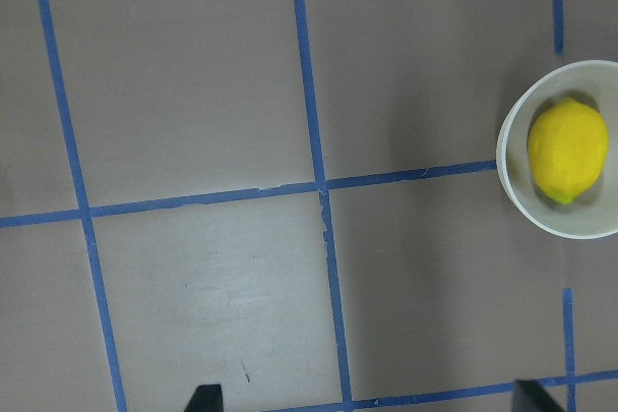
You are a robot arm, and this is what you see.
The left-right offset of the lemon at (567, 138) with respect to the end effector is 19.4 centimetres right.
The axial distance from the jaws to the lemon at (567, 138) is 26.3 centimetres.
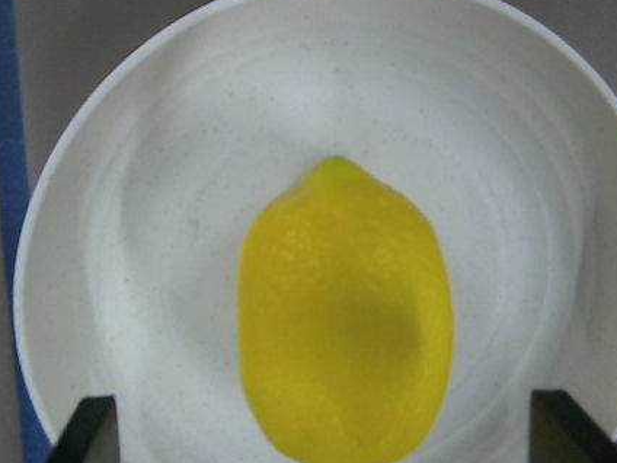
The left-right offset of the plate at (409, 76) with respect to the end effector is 3.2 centimetres right.
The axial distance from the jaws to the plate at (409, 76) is 6.0 centimetres.
